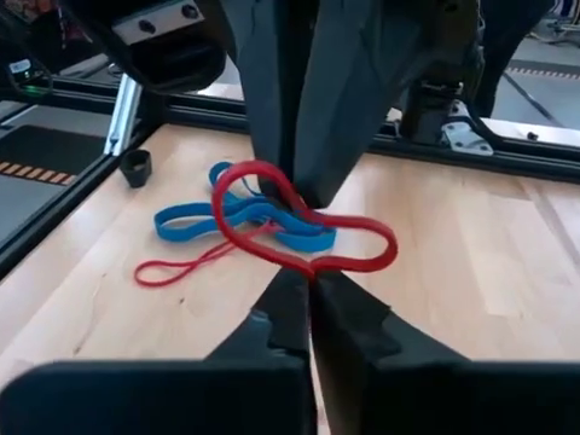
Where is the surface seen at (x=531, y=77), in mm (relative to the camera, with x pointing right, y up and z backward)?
(2367, 1375, -3985)

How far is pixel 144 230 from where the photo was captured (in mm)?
355

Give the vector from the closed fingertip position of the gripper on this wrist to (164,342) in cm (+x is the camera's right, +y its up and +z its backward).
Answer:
(-8.9, -6.7, -15.2)

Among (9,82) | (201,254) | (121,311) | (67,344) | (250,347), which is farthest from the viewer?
(9,82)

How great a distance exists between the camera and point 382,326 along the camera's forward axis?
0.069 m

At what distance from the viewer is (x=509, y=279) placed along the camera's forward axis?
0.350 meters

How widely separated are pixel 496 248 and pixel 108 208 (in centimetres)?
37.7

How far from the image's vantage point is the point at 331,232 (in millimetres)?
353

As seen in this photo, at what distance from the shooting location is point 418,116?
495 mm

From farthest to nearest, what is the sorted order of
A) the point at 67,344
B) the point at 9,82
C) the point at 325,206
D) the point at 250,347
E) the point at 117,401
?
1. the point at 9,82
2. the point at 67,344
3. the point at 325,206
4. the point at 250,347
5. the point at 117,401

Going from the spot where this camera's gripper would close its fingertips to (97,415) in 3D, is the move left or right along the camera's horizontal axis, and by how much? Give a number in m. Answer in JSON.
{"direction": "left", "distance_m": 0.021}

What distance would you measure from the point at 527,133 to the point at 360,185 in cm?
34.6

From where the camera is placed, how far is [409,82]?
4.19 inches

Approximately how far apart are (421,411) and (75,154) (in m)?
2.339

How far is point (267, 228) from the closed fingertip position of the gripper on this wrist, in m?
0.252

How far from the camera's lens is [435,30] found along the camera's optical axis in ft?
0.370

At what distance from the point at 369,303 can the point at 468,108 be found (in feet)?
1.684

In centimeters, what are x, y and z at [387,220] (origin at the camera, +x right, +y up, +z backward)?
(9.8, -0.3, -40.5)

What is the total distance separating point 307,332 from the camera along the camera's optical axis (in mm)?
67

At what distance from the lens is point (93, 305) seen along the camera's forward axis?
28.0cm

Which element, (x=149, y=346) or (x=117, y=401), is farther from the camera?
(x=149, y=346)

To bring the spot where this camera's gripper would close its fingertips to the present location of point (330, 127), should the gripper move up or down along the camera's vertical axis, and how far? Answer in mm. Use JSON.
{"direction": "up", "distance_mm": 36}

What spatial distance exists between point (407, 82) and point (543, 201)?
0.444 m

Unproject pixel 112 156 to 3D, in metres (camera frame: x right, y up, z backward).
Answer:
(-0.209, 0.072, -0.448)

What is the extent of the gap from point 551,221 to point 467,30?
39.3 centimetres

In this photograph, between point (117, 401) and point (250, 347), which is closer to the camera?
point (117, 401)

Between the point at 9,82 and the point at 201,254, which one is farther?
the point at 9,82
